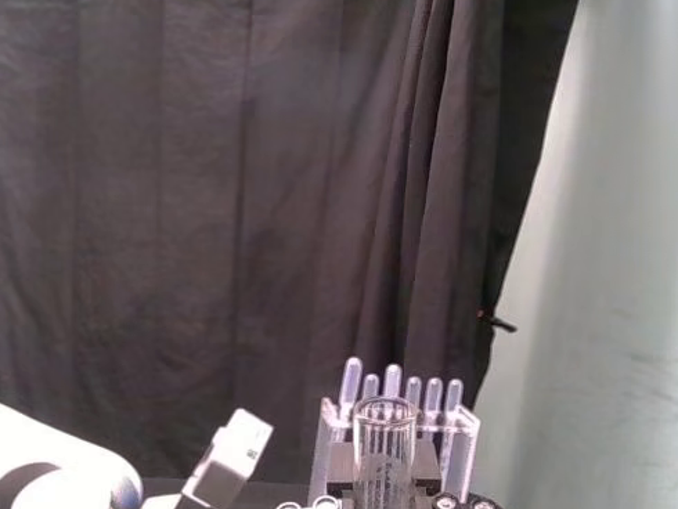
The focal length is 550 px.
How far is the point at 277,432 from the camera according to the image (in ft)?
4.056

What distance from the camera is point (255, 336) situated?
1219 millimetres

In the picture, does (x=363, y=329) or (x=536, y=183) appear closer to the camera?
(x=363, y=329)

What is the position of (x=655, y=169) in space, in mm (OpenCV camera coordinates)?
(550, -148, 935)

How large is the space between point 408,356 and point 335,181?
1.466ft

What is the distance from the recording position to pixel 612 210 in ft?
3.397

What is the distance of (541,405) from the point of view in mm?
1177

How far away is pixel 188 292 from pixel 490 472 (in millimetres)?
871

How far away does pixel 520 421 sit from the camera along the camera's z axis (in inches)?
49.37

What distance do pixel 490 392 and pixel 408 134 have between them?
0.758 metres

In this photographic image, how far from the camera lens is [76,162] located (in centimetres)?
115.2

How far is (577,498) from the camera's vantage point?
1.008m

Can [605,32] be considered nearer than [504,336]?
Yes

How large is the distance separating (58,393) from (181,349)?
11.20 inches

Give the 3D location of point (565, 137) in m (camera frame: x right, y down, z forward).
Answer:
(0.521, -0.269, 1.246)

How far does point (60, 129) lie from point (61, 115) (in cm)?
2.9

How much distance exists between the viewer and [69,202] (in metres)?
1.157

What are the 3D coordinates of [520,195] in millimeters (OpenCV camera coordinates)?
(381, -123, 1137)

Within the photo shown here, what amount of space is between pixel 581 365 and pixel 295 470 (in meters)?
0.670

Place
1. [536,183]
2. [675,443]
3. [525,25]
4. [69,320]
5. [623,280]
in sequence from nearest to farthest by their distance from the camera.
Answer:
[675,443] < [623,280] < [525,25] < [69,320] < [536,183]

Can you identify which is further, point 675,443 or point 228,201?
point 228,201

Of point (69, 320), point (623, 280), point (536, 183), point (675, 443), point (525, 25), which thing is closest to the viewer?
point (675, 443)

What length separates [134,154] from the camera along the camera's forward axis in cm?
116.2
